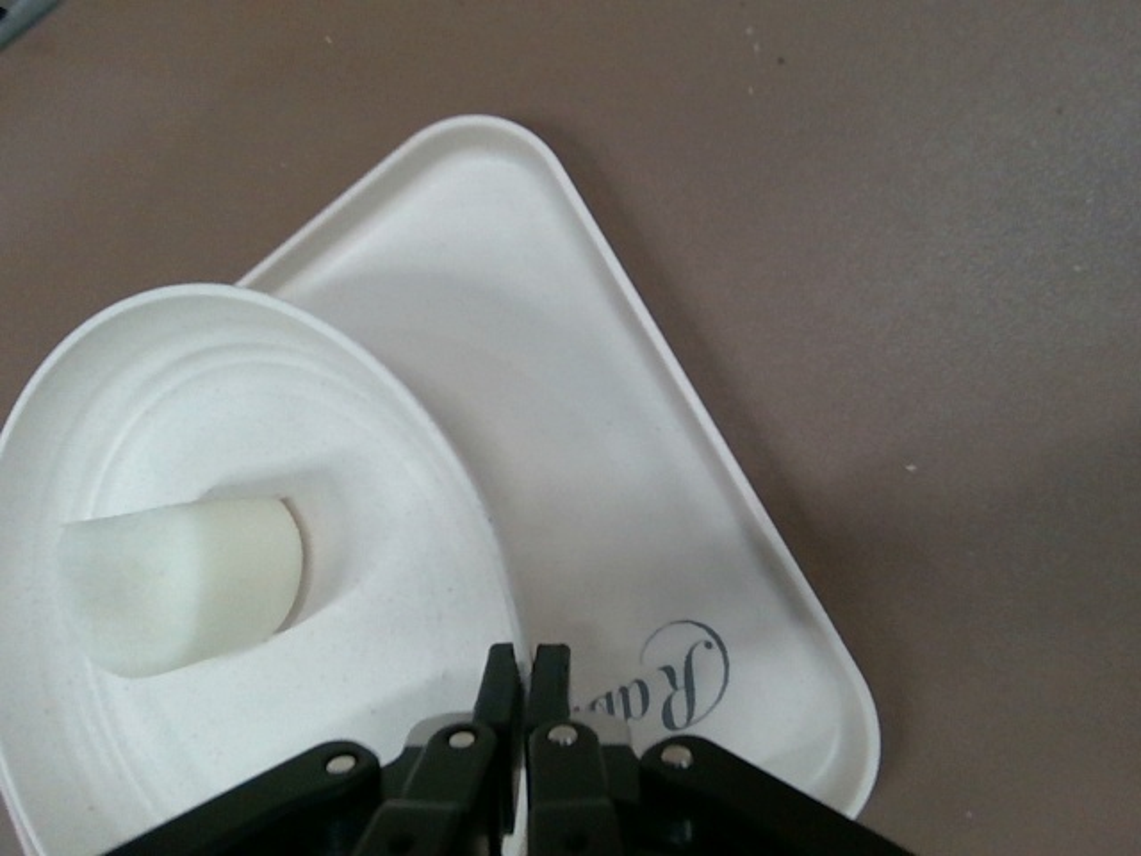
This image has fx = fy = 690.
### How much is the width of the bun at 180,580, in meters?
0.038 meters.

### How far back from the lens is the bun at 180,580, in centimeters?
16.3 centimeters.

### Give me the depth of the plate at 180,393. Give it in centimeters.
18.0 centimeters.

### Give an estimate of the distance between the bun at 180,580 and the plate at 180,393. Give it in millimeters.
50 millimeters.

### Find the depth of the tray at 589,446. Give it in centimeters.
19.6 centimeters.

